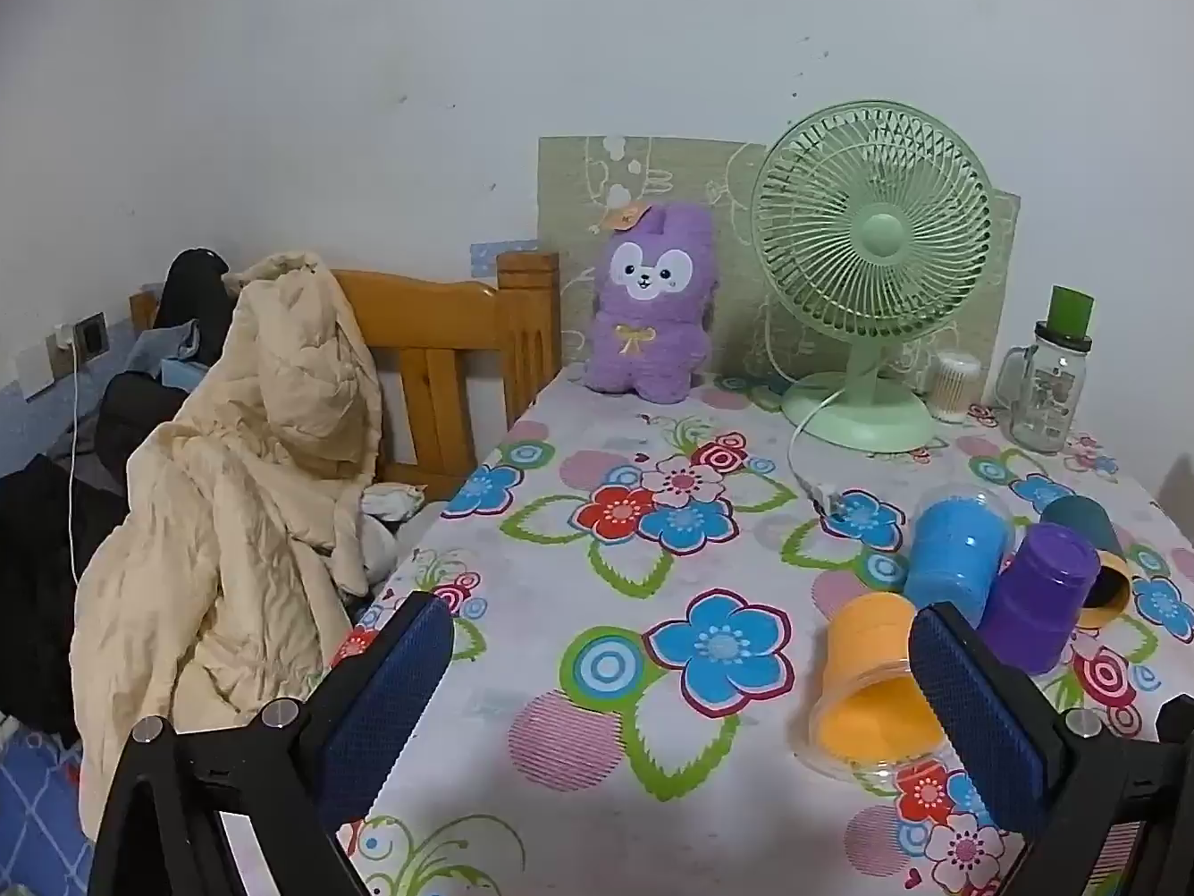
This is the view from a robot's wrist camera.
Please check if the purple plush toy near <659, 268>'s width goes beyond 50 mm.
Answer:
yep
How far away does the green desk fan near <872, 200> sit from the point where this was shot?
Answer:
~386 mm
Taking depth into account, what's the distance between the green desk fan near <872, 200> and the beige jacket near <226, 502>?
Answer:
~582 mm
